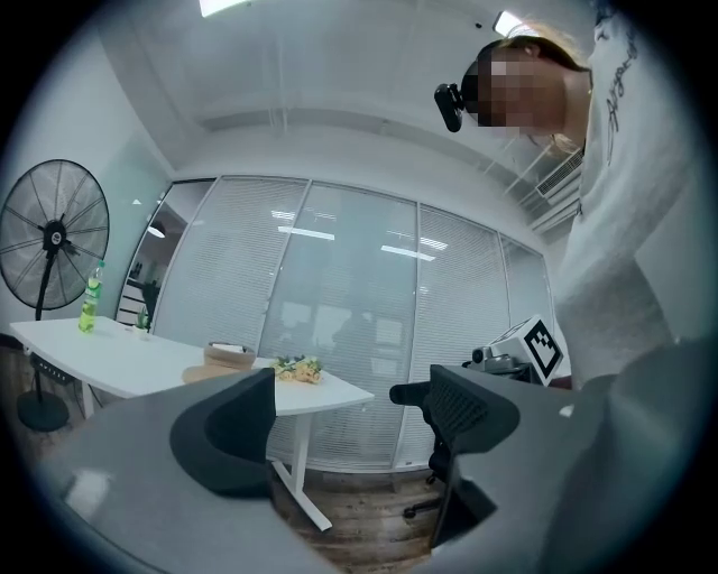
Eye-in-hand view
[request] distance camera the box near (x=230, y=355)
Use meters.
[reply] Approx. 0.499 m.
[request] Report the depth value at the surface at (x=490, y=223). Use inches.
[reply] Approx. 65.6 in.
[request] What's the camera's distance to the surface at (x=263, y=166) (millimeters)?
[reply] Approx. 1434 mm.
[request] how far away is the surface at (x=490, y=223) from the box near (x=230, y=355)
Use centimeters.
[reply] Approx. 256.0 cm.
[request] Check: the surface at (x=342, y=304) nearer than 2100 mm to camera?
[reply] Yes.
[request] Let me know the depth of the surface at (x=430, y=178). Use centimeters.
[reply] Approx. 168.6 cm.
